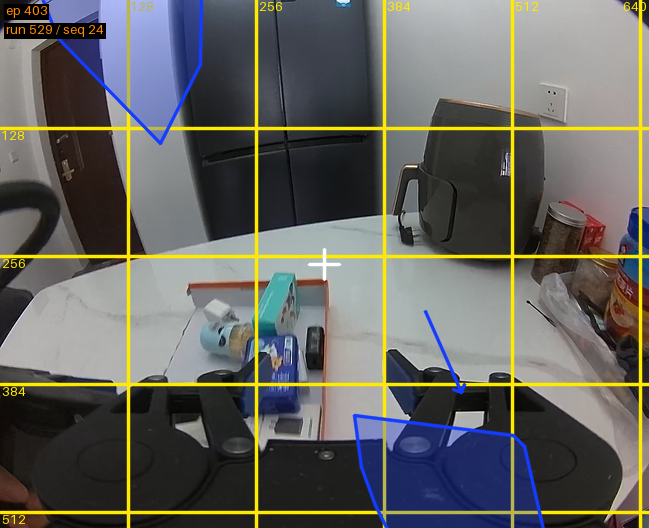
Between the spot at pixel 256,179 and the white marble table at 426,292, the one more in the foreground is the white marble table at 426,292.
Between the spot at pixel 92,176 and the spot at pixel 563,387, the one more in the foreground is the spot at pixel 563,387.
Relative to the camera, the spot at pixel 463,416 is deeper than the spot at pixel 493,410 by 22 cm.
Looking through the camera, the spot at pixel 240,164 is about 128 cm away.
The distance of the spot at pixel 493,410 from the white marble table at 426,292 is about 43 cm.
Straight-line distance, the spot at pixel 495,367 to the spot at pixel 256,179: 129 cm.
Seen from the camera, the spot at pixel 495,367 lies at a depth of 35 cm.
